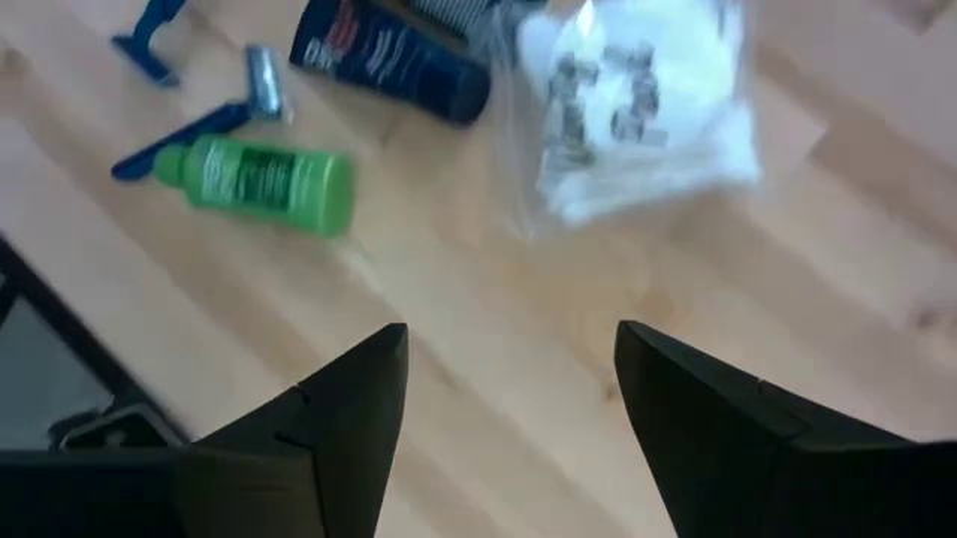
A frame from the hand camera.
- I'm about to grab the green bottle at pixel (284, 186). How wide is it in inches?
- Maybe 1.3 inches.
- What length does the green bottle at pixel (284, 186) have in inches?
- Around 4.0 inches long.
